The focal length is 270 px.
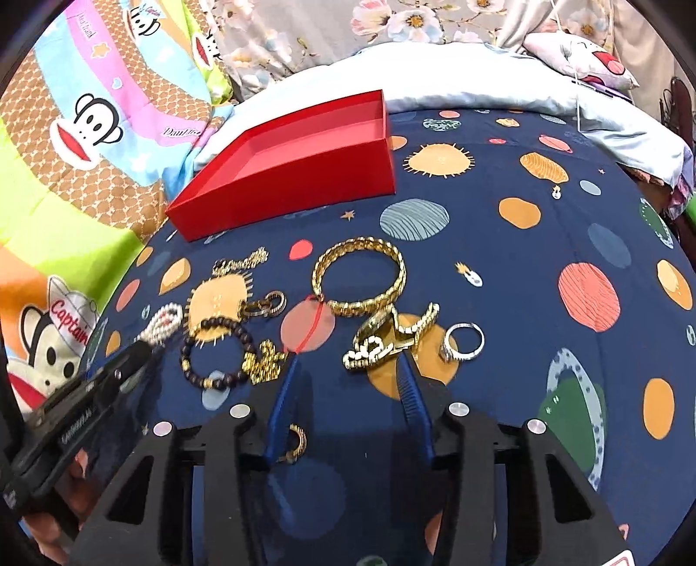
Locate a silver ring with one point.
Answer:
[463, 341]

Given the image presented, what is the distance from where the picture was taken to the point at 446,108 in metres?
0.325

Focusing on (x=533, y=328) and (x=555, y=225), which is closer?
(x=533, y=328)

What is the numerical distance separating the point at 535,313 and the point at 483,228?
7.1 cm

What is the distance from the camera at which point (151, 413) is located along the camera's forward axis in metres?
0.143

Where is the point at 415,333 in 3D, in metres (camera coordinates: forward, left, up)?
(0.124, -0.031, -0.019)

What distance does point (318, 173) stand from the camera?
0.197 metres

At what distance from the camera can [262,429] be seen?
2.84 inches

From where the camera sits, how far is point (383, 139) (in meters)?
0.170

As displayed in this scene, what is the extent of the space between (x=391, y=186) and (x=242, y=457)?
20.4 cm

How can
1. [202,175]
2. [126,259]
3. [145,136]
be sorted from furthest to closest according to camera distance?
1. [145,136]
2. [126,259]
3. [202,175]

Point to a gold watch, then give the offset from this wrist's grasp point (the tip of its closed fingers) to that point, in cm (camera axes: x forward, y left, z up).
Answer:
(383,340), offset (-0.1, -1.5, 1.4)

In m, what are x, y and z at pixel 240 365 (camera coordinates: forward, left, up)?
(0.150, 0.066, -0.044)

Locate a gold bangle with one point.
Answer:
(359, 275)

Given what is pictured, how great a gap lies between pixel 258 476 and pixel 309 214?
0.638 feet

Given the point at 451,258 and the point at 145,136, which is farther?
the point at 145,136

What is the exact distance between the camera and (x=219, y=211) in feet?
0.753

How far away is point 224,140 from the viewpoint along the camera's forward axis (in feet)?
1.412

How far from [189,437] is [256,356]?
0.284 ft

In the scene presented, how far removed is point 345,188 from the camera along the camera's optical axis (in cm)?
20.8

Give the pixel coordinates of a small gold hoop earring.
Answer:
(295, 442)
